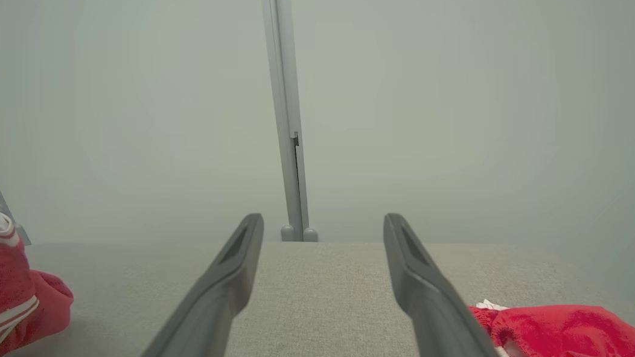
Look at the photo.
Question: If I'm looking through this camera, how far away is the point at <176, 258> in centimetres?
Answer: 48 centimeters

Question: Am I right that the point at <317, 325> is closer to the camera than the point at <253, 164>, or not? Reply YES or NO.
Answer: YES

Question: The point at <632, 239> is how far from the camera in centimetres?
Answer: 67 centimeters

Question: Depth check: is the point at <599, 37> in front of the point at <34, 126> from the camera's point of view? Reply YES or NO.
Answer: YES

Question: Could you estimate how far the point at <446, 160> is from the camera in centimetres?
Answer: 69 centimeters

